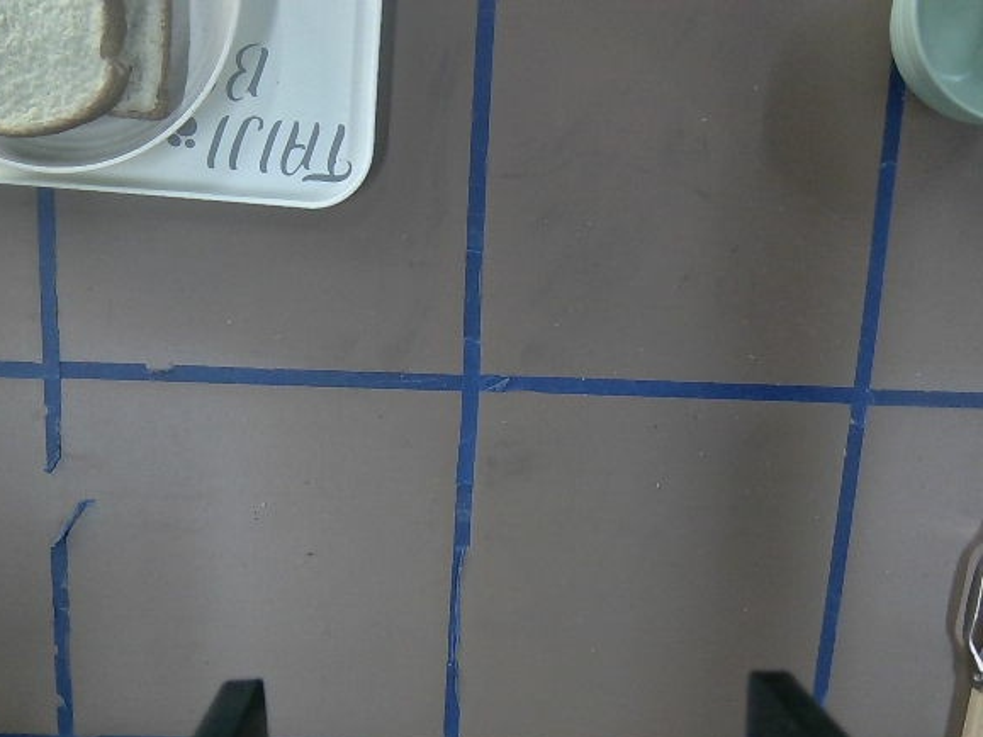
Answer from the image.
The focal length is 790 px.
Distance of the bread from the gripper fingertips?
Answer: 404 millimetres
